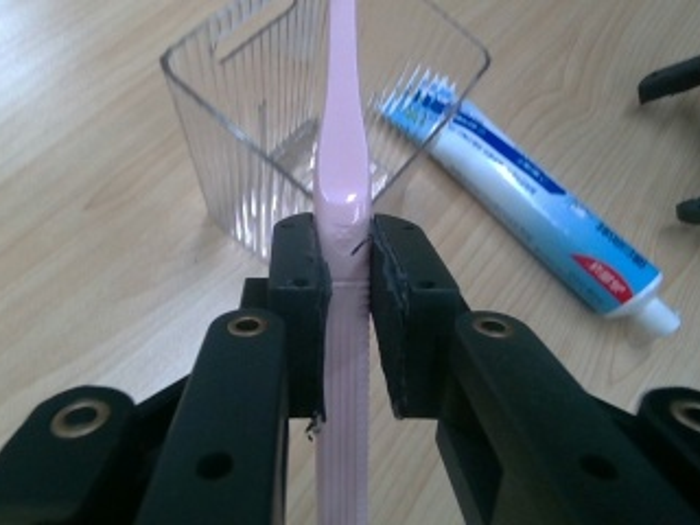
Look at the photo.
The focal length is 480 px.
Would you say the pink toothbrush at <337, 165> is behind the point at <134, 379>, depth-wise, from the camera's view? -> No.
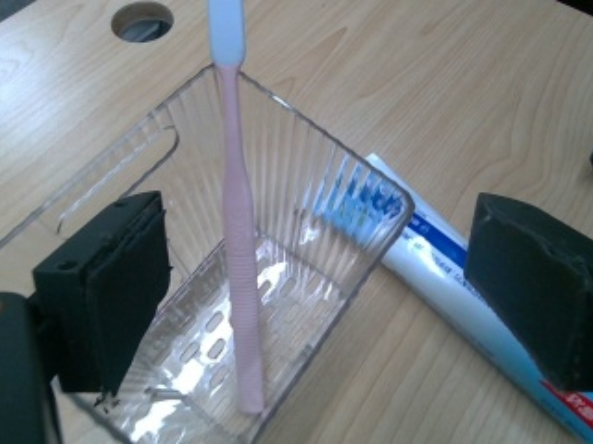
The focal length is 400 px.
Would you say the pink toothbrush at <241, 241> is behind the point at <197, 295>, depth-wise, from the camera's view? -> No.
